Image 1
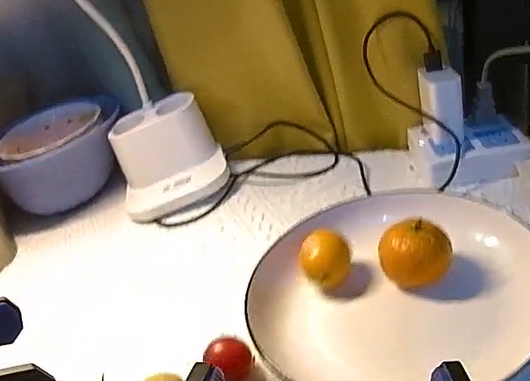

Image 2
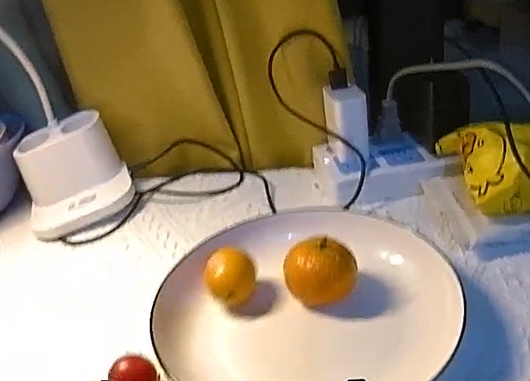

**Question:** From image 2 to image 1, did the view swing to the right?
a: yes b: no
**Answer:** b

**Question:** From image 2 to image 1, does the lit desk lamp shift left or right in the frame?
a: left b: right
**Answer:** b

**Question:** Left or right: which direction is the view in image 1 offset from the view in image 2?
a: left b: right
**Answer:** a

